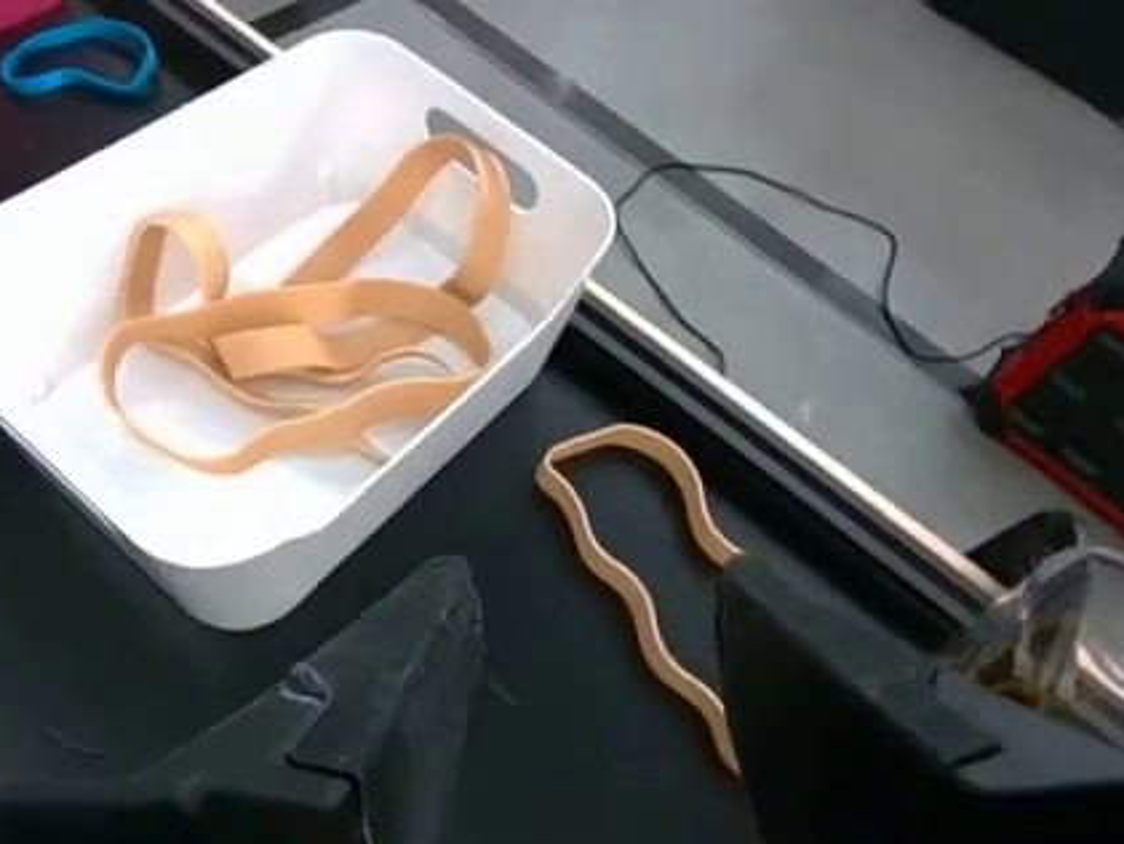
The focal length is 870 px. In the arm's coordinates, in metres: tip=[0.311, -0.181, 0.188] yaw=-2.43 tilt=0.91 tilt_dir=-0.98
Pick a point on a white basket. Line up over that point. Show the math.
White basket: at (268, 156)
Going straight down, the gripper lands at: (468, 830)
Error right in the picture ≈ -0.089 m
Error up in the picture ≈ 0.220 m
Picture right, in the arm's axes = (cos(yaw), sin(yaw)) = (cos(-2.43), sin(-2.43)) = (-0.757, -0.653)
Picture up, in the arm's axes = (-sin(yaw), cos(yaw)) = (0.653, -0.757)
Move = error right × picture right + error up × picture up = -0.089 × (-0.757, -0.653) + 0.220 × (0.653, -0.757) = (0.211, -0.108) m
Target = tip + move = (0.311, -0.181) + (0.211, -0.108) = (0.522, -0.289) m
Distance to move = √(0.211² + (-0.108)²) = 0.237 m
Lined up before the move (within 0.02 m)? 0.237 ≥ 0.02, so no
